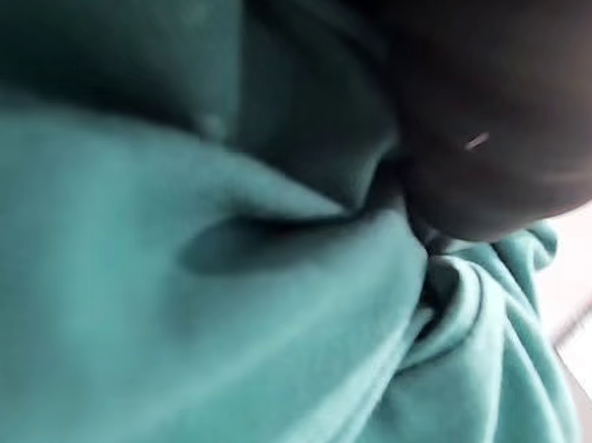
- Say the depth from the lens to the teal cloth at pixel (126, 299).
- Roughly 2.4 inches.
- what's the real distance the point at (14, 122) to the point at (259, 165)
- Close to 1.4 inches.
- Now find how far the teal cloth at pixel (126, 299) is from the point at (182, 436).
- Looks like 0.9 inches.
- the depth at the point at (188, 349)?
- 2.4 inches or so.
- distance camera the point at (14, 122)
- That's 2.2 inches.
